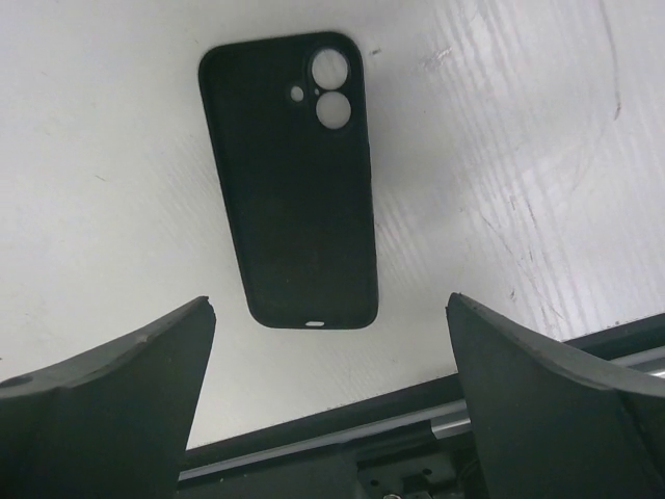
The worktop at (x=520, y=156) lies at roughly 0.185 m from the camera.
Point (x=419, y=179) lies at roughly 0.197 m from the camera.
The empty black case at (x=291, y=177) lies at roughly 0.202 m from the camera.
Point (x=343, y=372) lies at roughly 0.258 m from the camera.
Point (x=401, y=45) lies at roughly 0.173 m from the camera.
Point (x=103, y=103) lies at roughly 0.206 m from the camera.
